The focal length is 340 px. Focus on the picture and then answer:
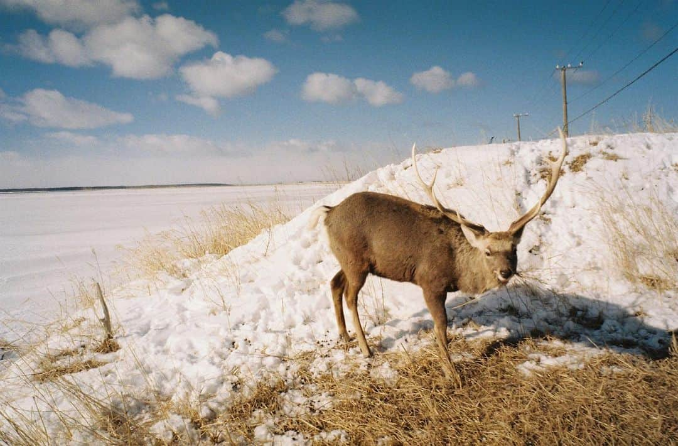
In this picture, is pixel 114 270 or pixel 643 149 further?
pixel 114 270

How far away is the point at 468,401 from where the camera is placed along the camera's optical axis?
2.76 metres

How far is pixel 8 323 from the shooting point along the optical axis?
5.40 metres

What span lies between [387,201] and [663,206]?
450 cm

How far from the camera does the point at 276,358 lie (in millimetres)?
3564

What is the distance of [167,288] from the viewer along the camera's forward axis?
5.41 meters

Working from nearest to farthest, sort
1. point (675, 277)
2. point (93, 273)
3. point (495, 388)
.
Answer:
point (495, 388) → point (675, 277) → point (93, 273)

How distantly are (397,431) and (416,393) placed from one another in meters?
0.48

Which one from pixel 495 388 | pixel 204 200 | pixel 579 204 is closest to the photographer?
pixel 495 388

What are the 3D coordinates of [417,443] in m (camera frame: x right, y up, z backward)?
(0.55, -1.54, -2.36)

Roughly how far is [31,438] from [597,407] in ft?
13.6

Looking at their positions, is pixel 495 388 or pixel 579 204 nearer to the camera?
pixel 495 388

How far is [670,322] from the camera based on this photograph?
11.9ft

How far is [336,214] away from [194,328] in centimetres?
226

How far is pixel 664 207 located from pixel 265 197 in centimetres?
2815

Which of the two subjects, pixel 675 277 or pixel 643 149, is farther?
pixel 643 149

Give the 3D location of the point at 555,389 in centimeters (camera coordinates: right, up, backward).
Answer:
(180, -138, -280)

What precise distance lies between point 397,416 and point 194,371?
6.65ft

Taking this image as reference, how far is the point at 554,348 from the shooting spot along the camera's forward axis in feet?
11.2

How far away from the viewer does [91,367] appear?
11.7 feet

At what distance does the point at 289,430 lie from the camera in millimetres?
2658

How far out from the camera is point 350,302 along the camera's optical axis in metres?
3.89

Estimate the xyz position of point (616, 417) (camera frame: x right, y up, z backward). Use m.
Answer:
(1.97, -1.38, -2.40)
